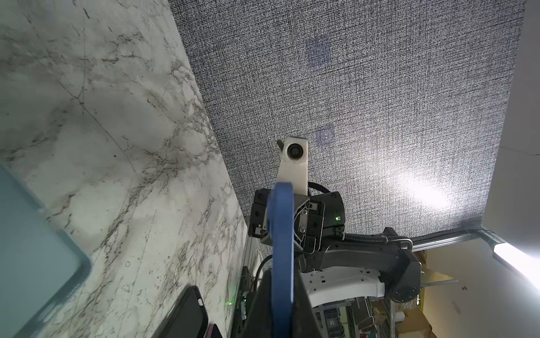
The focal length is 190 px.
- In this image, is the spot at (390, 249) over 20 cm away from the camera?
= Yes.
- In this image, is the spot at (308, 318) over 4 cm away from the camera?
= Yes.
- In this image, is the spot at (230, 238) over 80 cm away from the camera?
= No.
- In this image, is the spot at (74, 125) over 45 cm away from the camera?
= No.
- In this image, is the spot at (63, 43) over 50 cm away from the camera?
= No.
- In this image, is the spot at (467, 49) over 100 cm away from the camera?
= No.
